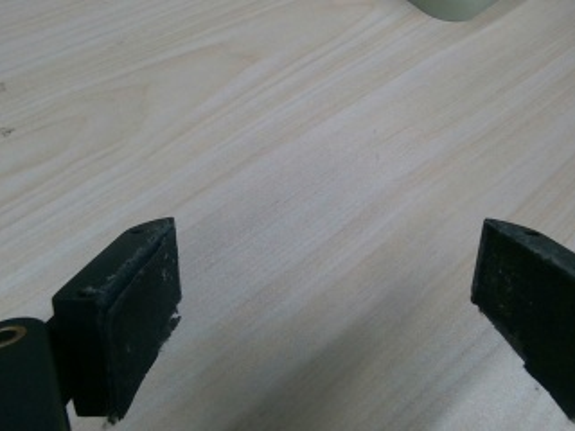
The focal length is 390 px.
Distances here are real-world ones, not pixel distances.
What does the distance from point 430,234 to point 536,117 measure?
89 mm

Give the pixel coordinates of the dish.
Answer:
[451, 8]

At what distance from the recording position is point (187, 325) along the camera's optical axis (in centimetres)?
13.4

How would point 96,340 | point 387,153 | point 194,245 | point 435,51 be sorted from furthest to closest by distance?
point 435,51 → point 387,153 → point 194,245 → point 96,340

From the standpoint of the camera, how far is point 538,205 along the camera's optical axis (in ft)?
0.534

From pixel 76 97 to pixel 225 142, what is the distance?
7.1 cm

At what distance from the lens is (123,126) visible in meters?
0.169

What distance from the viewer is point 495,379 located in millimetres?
131

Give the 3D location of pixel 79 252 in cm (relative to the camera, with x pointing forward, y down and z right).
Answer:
(14.3, 1.4, -7.6)

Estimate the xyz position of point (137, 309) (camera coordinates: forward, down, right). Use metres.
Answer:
(0.076, 0.018, -0.029)

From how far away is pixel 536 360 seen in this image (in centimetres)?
7.7

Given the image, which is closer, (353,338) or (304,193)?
(353,338)

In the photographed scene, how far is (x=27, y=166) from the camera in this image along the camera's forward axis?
0.158 metres

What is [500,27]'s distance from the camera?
21.3 centimetres

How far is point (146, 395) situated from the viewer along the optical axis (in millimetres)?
124

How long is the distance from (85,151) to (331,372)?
0.131 meters

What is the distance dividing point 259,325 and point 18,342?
0.082 metres

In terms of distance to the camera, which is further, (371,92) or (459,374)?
(371,92)
